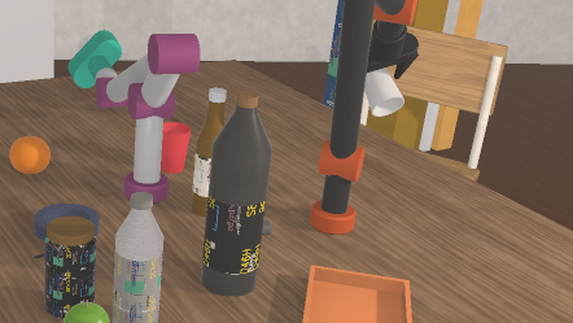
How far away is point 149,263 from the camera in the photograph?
1120 mm

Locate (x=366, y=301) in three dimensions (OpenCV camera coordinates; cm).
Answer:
(12.3, 21.8, 131.4)

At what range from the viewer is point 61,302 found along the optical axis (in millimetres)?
1151

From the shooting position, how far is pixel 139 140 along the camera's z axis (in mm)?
1509

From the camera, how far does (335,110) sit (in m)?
1.429

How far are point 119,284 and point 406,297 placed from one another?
443 mm

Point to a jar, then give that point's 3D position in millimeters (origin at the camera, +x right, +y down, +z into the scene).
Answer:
(69,263), at (-296, 140, 1127)

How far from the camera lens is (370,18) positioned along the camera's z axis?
1.324 meters

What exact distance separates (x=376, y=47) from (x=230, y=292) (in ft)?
1.891

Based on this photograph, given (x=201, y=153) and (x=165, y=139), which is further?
(x=165, y=139)

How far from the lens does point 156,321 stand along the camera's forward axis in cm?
117.4

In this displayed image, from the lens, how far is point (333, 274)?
1.347 meters

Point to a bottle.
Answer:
(138, 269)

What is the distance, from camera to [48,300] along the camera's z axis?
116.0 centimetres

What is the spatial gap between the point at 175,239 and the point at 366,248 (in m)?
0.334

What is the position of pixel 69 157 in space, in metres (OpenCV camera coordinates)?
(-0.442, -0.008, 1.690)

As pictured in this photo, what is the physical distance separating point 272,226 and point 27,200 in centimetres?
44.7
